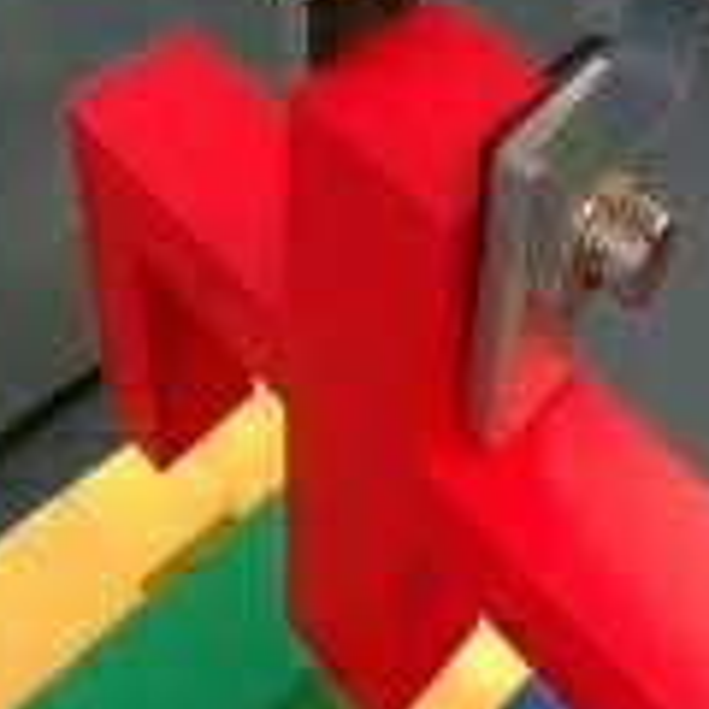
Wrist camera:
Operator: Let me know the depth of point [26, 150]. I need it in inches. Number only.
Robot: 14.3
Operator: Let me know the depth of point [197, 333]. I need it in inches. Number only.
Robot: 8.0
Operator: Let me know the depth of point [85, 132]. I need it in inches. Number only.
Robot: 7.0
